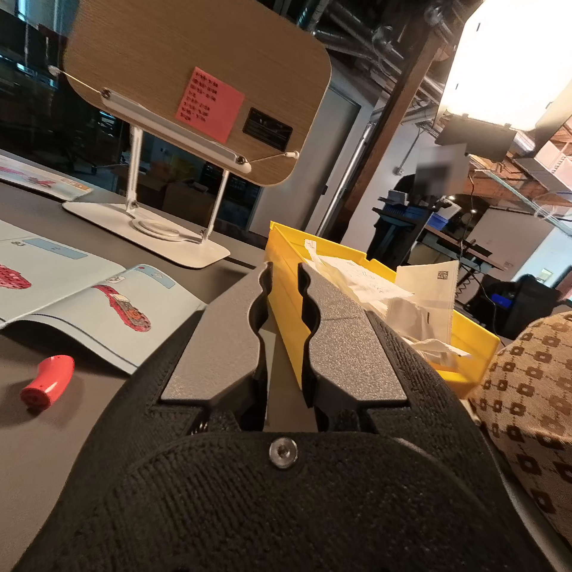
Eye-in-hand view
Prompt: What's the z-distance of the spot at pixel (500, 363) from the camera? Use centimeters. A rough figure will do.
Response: 30 centimeters

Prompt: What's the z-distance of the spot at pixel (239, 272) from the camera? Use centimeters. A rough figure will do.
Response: 42 centimeters

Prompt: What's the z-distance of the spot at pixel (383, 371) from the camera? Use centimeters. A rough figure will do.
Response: 7 centimeters

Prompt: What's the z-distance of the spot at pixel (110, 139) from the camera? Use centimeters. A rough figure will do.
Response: 356 centimeters

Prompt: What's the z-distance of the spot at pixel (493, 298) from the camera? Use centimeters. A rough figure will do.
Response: 323 centimeters

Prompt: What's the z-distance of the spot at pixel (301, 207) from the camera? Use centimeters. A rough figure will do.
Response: 413 centimeters

